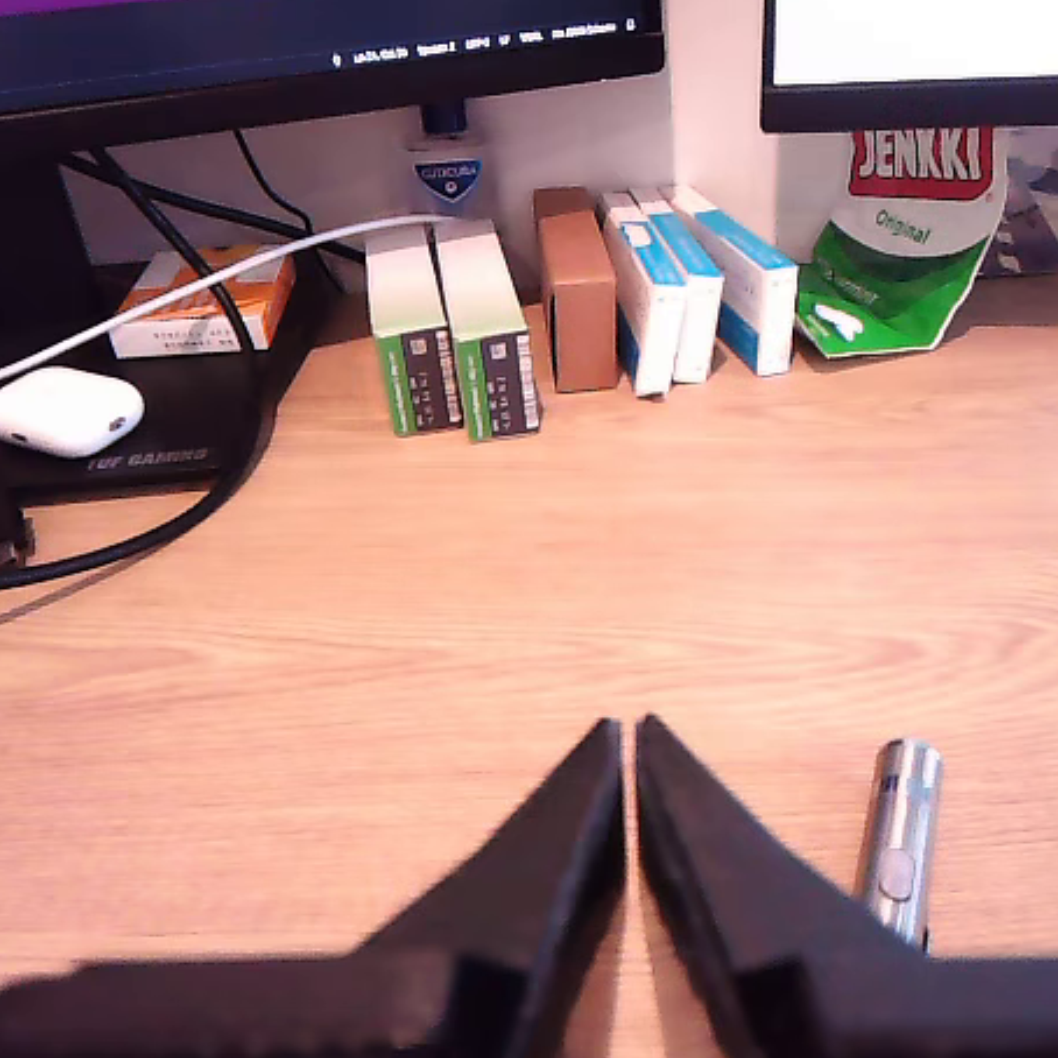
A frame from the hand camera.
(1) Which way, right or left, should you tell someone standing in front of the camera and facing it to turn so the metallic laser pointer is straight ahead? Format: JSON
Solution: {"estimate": "left"}
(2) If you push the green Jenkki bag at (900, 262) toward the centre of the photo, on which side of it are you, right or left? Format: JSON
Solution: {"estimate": "right"}
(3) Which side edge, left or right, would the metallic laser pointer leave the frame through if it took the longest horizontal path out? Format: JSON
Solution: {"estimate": "left"}
